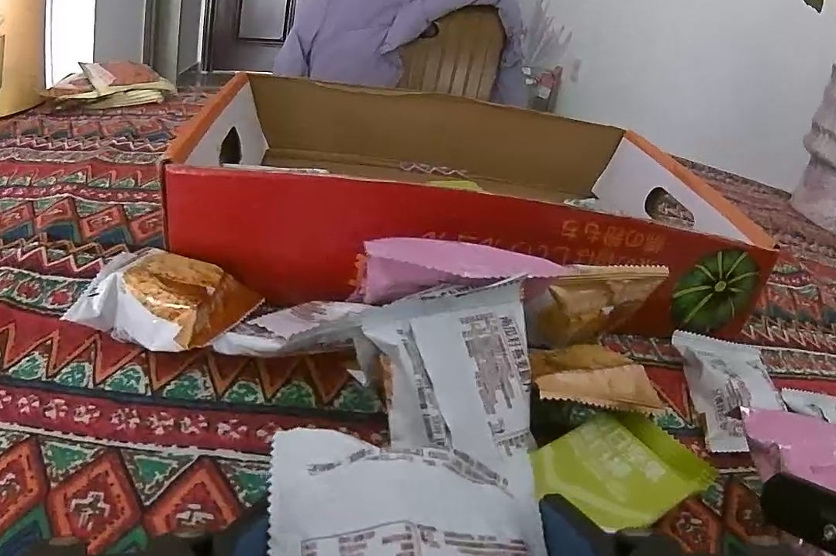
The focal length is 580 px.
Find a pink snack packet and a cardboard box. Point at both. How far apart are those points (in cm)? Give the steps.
Pink snack packet: pixel (402, 265), depth ≈ 19.9 cm
Cardboard box: pixel (285, 175), depth ≈ 22.9 cm
Difference in the image plane ≈ 6.7 cm
Depth difference = 22.9 − 19.9 = 3.0 cm
Total distance = √(difference in the image plane² + depth difference²) = √(6.7² + 3.0²) = 7.3 cm
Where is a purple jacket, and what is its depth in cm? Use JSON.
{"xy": [345, 35], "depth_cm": 110.0}
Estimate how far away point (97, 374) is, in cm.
21.5
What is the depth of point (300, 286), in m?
0.266
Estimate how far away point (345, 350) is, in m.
0.253
